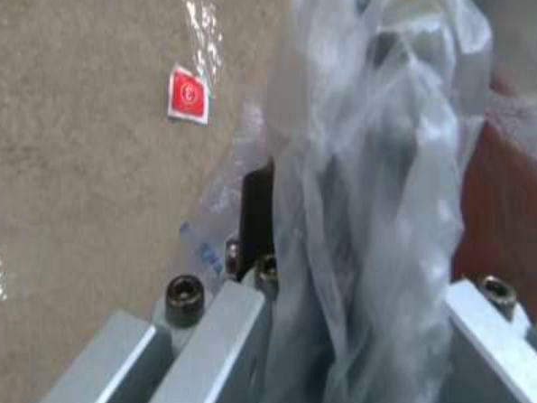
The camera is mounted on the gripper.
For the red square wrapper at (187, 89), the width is 4.5 centimeters.
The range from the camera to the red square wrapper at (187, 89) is 51.8 centimeters.
